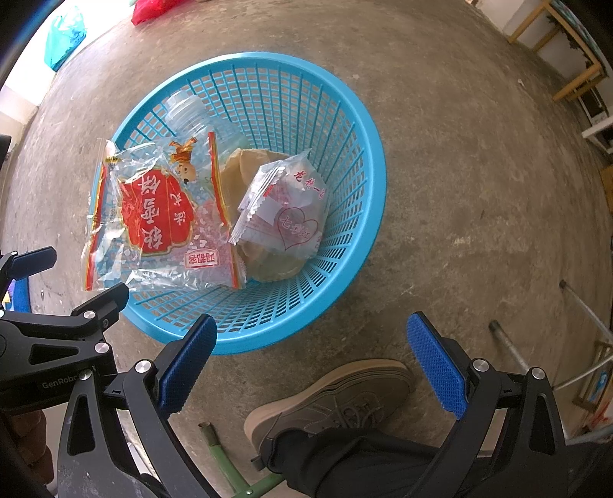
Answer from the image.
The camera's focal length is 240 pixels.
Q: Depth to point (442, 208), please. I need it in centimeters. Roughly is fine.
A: 38 cm.
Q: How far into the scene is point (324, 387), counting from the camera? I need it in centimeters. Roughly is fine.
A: I'd say 32 cm.
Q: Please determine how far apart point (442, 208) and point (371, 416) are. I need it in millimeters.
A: Approximately 366 mm.
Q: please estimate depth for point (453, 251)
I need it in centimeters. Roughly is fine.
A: Around 37 cm.
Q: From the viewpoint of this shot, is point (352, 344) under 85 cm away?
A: yes
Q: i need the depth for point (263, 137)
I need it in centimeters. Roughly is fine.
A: Somewhere near 26 cm.
